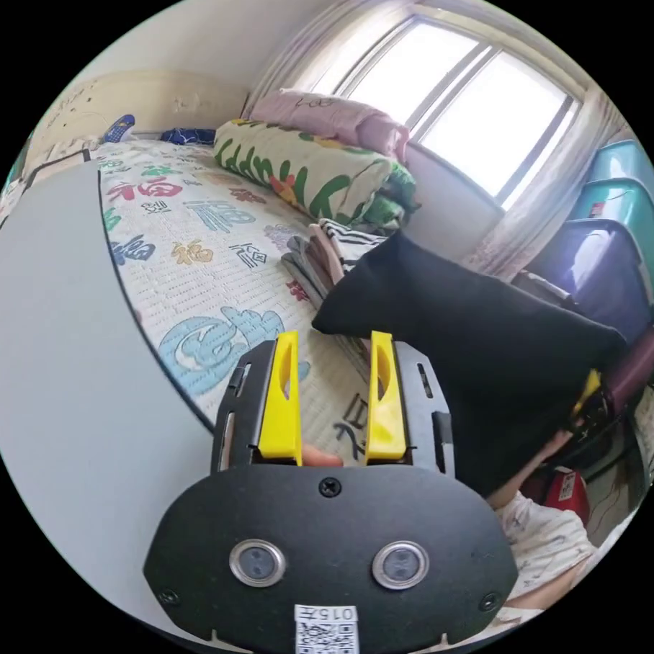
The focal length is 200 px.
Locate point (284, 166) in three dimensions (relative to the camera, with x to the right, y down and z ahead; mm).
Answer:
(-170, -616, 630)

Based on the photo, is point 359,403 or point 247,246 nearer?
point 359,403

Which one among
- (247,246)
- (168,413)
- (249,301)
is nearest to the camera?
(168,413)

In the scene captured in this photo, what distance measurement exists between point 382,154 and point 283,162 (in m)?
0.403

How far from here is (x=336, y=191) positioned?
58.8cm

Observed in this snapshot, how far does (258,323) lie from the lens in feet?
0.959

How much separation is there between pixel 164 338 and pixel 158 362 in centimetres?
3.8

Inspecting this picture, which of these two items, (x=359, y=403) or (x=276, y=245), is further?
(x=276, y=245)

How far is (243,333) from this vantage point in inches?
10.54

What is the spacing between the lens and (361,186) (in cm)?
55.9

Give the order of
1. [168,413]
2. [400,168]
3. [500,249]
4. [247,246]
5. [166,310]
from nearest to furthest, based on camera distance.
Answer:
[168,413] → [166,310] → [247,246] → [400,168] → [500,249]

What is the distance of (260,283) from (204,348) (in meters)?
0.166

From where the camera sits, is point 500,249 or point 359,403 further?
point 500,249

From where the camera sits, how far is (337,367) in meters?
0.311

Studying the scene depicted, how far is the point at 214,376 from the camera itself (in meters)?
0.210

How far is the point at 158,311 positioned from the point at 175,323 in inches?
1.30

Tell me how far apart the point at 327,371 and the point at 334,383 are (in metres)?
0.021

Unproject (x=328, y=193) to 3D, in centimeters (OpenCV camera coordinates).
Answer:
(0.1, -45.2, 60.0)

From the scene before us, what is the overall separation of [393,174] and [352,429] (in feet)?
2.597

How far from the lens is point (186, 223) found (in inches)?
13.95

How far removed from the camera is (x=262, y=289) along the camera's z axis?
34.4 centimetres

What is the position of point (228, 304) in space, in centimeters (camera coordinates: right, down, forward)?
(-15.0, -3.4, 28.7)

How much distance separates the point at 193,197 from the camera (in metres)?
0.445
